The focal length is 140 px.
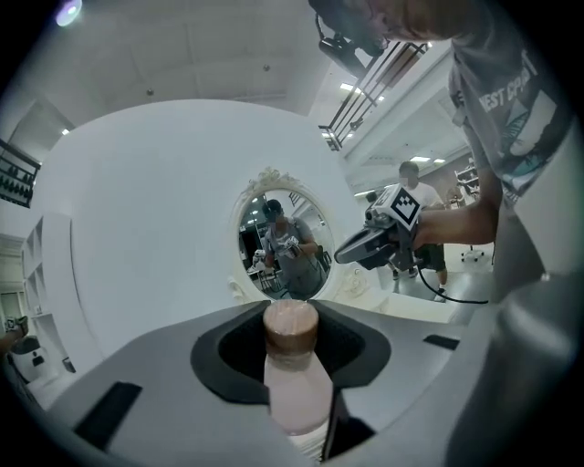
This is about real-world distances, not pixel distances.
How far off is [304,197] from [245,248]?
37.7 cm

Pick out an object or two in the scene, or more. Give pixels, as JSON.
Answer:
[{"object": "small container", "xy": [297, 384]}]

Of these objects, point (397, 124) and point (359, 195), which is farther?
point (359, 195)

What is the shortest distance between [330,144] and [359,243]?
3.433 meters

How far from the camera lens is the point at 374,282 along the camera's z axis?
0.700m

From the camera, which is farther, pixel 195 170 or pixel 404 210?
pixel 195 170

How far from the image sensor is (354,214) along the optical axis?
2.434ft

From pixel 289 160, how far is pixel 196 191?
0.485 metres

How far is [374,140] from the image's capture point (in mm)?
1982

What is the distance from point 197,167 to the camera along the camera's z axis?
21.57 inches

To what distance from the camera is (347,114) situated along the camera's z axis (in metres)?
2.383

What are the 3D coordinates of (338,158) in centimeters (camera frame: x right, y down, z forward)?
(107.8, -167.6, 275.7)

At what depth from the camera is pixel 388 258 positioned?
0.799 feet

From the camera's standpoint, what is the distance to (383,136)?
179.2 centimetres

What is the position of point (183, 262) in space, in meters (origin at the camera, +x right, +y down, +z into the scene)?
(-0.441, 0.120, 0.481)

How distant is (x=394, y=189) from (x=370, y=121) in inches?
106.91

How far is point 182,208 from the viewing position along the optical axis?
50.7 cm

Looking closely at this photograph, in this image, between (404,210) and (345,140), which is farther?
(345,140)
